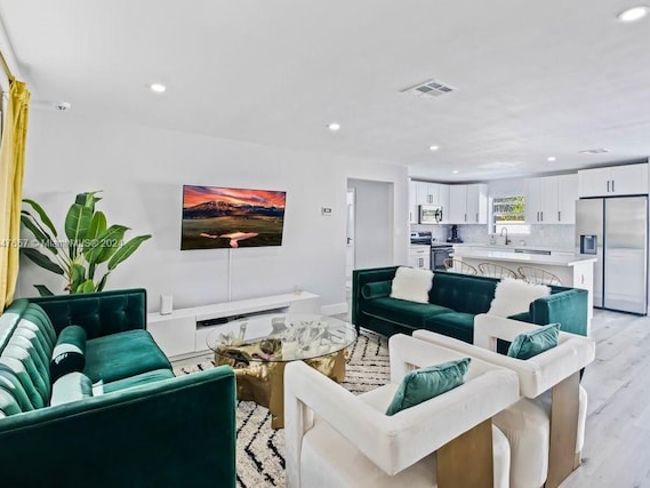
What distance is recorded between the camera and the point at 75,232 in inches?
129

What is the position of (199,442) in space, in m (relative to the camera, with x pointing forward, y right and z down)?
(1.45, -0.48, 0.77)

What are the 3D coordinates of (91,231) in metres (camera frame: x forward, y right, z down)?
(3.36, -2.05, -0.11)

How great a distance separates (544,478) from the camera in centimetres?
183

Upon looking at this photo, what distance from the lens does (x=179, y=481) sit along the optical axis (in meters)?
1.42

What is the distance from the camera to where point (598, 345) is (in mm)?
4184

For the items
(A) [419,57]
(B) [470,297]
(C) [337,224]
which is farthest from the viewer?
(C) [337,224]

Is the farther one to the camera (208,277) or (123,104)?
(208,277)

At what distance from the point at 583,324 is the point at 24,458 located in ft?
12.9

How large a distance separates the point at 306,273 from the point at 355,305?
1.05m

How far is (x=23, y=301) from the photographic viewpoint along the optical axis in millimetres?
2747

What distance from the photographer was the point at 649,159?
5445 mm

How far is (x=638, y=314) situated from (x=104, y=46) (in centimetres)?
728

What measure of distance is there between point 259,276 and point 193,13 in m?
3.43

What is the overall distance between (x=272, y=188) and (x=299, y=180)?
0.45 meters

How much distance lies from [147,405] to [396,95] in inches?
107

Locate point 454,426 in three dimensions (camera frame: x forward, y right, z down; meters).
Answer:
(1.40, 0.49, 0.70)

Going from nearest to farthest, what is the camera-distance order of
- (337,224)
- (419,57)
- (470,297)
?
1. (419,57)
2. (470,297)
3. (337,224)

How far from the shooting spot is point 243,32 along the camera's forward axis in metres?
2.10

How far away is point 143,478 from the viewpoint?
1.35 m

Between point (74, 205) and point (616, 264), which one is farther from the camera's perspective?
point (616, 264)

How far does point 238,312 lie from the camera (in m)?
4.30
